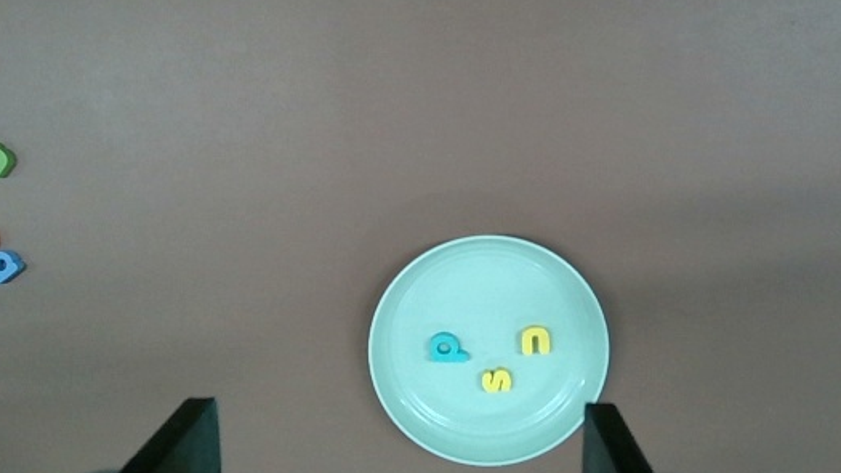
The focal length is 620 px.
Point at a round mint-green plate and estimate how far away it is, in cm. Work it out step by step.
Location: (452, 319)
Endpoints: (369, 351), (607, 351)
Size in the image = 607 - 369 = 238 px
Actual size: about 19.8 cm
Distance from the camera = focal length * actual size / size in the image = 620 * 19.8 / 238 = 51.6 cm
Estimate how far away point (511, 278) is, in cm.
52.1
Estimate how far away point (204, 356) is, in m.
0.540
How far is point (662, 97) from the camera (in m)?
0.509
